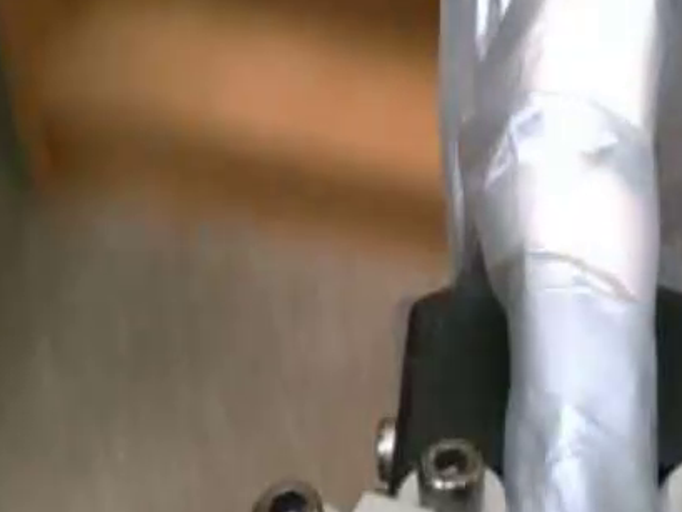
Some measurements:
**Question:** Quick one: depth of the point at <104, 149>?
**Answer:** 50.2 cm

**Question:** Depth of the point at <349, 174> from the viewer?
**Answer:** 46.8 cm

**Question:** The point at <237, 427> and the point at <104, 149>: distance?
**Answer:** 15.3 cm

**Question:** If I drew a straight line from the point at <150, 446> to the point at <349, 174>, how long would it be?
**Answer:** 15.3 cm

